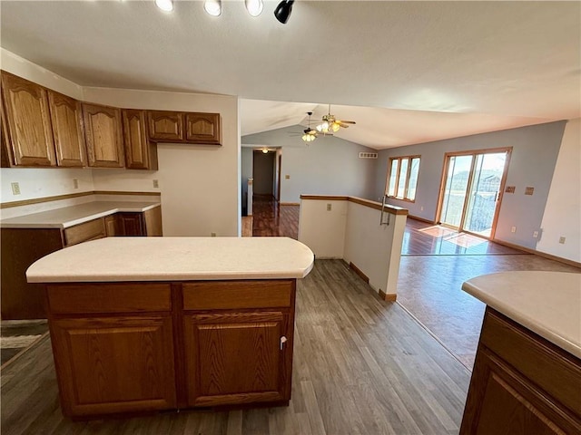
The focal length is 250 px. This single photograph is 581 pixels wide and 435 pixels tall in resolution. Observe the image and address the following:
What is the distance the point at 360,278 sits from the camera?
10.6 ft

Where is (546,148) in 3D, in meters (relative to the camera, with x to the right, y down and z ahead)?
(4.56, -1.23, 4.36)

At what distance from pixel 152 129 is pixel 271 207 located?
19.9ft

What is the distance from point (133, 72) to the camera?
2568 mm

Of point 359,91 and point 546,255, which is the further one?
point 546,255

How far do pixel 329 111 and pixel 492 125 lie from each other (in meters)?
3.54

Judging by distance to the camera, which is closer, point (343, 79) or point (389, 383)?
point (389, 383)

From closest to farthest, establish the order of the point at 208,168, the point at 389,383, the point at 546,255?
the point at 389,383
the point at 208,168
the point at 546,255

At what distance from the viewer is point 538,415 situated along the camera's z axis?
747 mm

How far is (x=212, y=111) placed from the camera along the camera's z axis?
325 centimetres

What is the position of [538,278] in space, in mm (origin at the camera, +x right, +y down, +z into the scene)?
(1074, 265, 1061)

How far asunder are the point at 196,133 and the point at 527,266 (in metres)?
5.33

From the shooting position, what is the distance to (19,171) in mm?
2299

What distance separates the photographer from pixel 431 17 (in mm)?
1575

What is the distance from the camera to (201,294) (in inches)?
46.3

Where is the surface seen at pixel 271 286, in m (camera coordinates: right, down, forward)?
(-0.09, 0.34, 1.21)

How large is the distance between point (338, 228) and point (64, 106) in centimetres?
355

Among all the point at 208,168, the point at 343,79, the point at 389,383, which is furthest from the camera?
the point at 208,168

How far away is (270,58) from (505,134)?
5.41m

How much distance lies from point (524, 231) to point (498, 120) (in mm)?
2187

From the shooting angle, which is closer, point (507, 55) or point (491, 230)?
point (507, 55)

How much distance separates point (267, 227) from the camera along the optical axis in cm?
581

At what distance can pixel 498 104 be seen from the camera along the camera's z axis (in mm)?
3361
